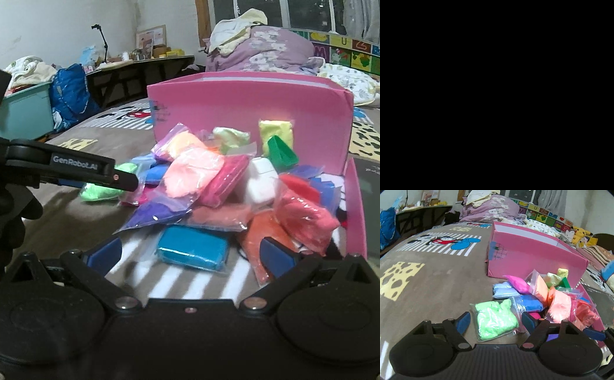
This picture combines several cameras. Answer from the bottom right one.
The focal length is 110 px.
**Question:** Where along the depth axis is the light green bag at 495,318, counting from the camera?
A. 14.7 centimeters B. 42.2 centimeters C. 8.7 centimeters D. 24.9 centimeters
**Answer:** A.

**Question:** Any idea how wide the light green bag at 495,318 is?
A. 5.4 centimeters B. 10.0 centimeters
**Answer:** A.

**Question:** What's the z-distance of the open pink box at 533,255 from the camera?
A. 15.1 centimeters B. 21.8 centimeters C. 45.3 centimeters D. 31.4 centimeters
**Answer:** B.

